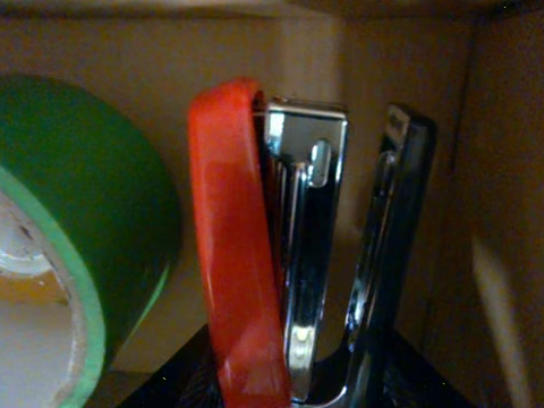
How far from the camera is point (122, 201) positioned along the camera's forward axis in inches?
3.72

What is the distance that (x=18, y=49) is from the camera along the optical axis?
11.2 cm

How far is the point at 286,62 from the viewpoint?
0.342 ft

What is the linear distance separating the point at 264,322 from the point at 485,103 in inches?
3.11

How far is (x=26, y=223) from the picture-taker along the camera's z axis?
0.245ft

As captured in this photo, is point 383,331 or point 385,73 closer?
point 383,331

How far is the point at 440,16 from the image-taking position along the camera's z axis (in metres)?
0.10

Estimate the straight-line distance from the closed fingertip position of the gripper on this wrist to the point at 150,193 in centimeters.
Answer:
5.7

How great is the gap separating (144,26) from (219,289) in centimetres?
8.1

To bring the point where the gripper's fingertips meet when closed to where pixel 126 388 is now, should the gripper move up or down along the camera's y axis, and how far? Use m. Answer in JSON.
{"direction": "down", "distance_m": 0.037}

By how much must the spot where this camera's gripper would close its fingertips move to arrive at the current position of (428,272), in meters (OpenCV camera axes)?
(0.047, -0.011, 0.027)

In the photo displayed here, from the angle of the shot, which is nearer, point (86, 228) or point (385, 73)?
point (86, 228)

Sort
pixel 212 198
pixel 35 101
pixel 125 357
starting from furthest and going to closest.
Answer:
pixel 125 357, pixel 35 101, pixel 212 198

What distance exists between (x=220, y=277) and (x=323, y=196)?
2.3 centimetres

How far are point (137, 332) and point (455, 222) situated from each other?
0.398 ft

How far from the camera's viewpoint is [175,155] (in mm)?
118

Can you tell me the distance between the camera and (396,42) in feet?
0.32

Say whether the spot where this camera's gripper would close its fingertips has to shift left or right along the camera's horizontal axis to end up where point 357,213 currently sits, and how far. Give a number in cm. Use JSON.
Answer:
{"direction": "right", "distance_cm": 2.1}

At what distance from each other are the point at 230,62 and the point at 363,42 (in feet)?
0.12

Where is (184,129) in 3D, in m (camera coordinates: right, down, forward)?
(-0.027, -0.023, 0.115)

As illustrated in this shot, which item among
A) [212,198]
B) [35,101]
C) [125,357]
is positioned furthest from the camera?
[125,357]

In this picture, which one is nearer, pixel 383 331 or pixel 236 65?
pixel 383 331

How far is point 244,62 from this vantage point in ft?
0.35

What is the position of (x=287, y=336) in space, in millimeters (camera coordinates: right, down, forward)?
(3, 26, 72)

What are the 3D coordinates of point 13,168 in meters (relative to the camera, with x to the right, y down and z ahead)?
(-0.050, -0.007, 0.074)

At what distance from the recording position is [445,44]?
0.319ft

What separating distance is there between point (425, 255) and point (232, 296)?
79 mm
